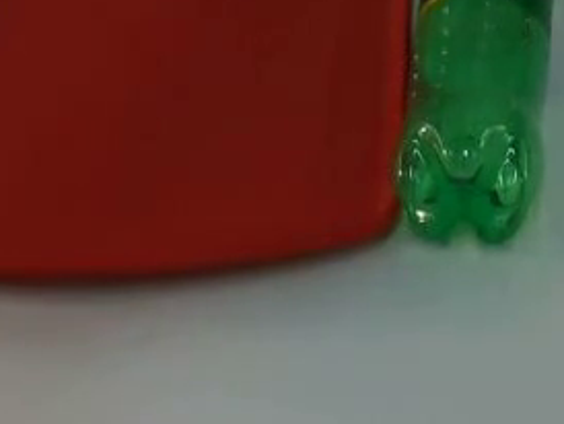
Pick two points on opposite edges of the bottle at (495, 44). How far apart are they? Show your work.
True size ~ 5.6 cm
Endpoints: (417, 38), (548, 48)
Size in pixels = sqrt((548 - 417)**2 + (48 - 38)**2) = 131 px
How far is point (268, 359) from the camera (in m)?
0.484
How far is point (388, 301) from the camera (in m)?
0.499
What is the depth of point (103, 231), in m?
0.530
